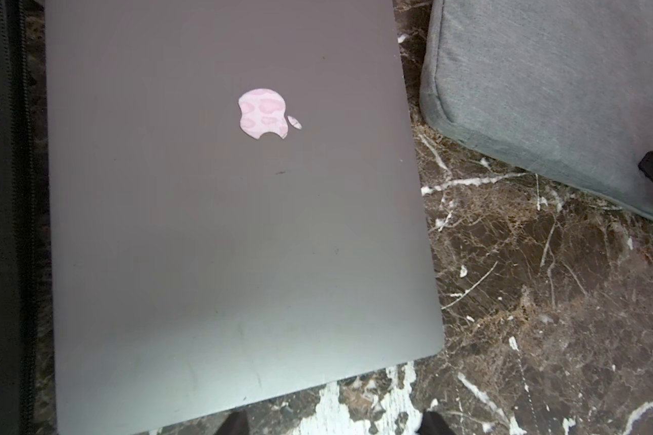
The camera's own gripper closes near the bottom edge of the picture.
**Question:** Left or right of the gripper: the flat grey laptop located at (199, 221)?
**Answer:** Left

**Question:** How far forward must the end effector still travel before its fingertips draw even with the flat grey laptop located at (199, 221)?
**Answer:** 4.1in

